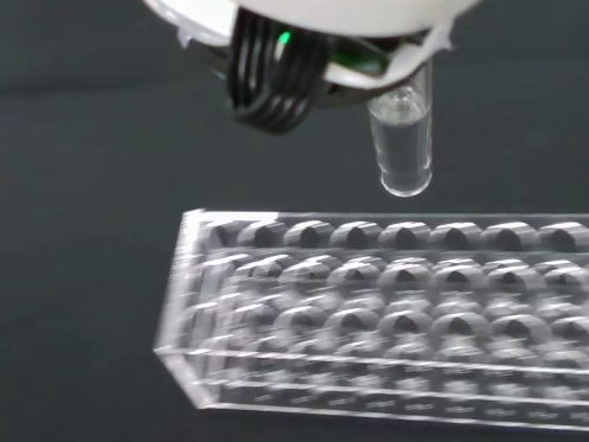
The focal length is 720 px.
If you measured from the camera, would the surface at x=116, y=403 or the surface at x=190, y=203 be closer?
Options: the surface at x=190, y=203 | the surface at x=116, y=403
Answer:
the surface at x=116, y=403
Compute the depth of the surface at x=210, y=179 in camera coordinates.
Options: 0.29 m | 0.49 m | 0.17 m
Answer:
0.49 m
The surface at x=472, y=61 — depth?
Options: 0.24 m | 0.52 m
Answer:
0.52 m
Please give distance of the surface at x=190, y=203 from the surface at x=210, y=179. No need to be exact.
Answer:
0.02 m
Tell me the distance from the viewpoint to the surface at x=172, y=234.
Options: 0.47 m | 0.88 m | 1.67 m
Answer:
0.47 m
Tell me the distance from the viewpoint to the surface at x=140, y=290.
Options: 0.45 m | 0.84 m
Answer:
0.45 m
